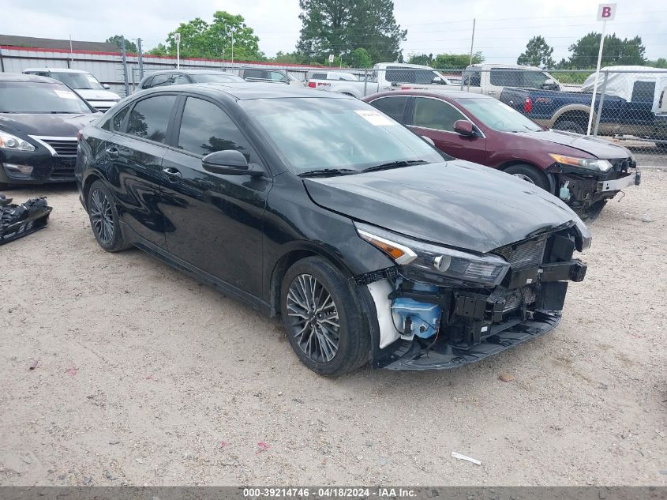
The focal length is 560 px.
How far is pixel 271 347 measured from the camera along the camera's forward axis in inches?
160

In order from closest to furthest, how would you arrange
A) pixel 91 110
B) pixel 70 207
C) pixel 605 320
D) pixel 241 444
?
pixel 241 444, pixel 605 320, pixel 70 207, pixel 91 110

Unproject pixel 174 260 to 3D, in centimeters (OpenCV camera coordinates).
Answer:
(-137, 9, 481)

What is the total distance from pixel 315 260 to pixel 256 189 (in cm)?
73

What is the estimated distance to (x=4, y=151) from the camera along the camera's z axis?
25.7 feet

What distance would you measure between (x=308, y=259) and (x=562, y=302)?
5.61ft

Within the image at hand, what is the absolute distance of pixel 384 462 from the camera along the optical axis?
9.54 ft

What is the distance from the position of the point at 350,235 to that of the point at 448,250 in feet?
1.90

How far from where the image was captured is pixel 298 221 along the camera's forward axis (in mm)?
3557

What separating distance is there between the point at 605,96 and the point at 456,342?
41.2 feet

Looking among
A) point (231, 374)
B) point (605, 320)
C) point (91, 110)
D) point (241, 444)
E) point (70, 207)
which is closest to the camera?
point (241, 444)

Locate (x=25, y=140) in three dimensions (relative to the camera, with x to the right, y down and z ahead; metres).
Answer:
(-4.44, -1.57, 8.05)

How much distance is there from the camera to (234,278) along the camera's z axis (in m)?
4.16

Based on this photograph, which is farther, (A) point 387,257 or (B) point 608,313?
(B) point 608,313

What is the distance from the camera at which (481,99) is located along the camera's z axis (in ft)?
28.3

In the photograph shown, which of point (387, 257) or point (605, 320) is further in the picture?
point (605, 320)

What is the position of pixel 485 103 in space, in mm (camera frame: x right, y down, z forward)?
(2308, -2224, 8500)

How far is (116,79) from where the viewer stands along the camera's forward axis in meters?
23.1

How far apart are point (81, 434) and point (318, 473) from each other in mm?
1337

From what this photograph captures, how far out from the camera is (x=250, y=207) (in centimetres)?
386

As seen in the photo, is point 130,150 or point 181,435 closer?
point 181,435

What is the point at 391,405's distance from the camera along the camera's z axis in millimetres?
3400

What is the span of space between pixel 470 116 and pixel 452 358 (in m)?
5.58
